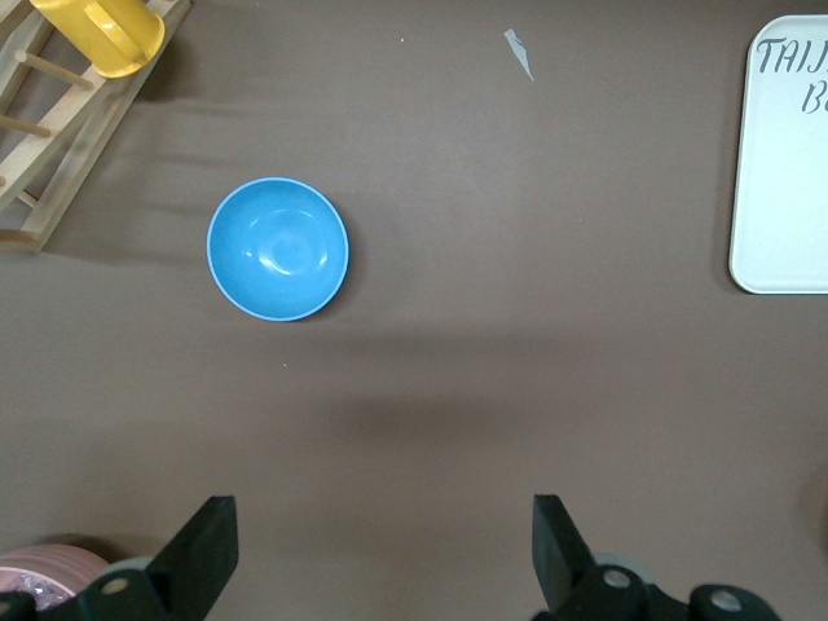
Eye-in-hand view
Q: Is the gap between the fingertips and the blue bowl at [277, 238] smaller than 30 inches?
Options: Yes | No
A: Yes
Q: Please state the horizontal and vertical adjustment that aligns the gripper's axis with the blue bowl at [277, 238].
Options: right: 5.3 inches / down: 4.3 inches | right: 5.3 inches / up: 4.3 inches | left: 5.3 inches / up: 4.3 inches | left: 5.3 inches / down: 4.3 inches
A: left: 5.3 inches / up: 4.3 inches
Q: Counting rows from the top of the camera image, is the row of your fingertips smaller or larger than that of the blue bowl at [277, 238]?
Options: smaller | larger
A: larger
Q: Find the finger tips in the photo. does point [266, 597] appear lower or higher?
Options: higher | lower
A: lower
